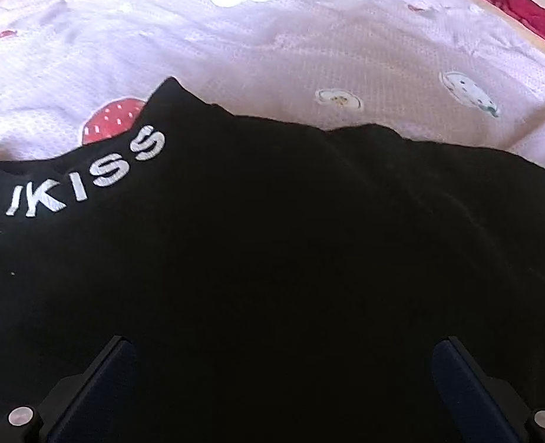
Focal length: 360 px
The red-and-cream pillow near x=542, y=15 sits 65cm from the camera.
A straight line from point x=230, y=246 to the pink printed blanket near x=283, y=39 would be 23cm long.
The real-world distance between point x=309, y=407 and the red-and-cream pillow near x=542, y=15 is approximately 109cm.
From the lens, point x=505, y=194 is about 19cm away.
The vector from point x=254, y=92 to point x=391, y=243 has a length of 15cm.
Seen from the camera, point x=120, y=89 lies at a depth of 23cm.
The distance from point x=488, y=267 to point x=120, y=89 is 25cm.
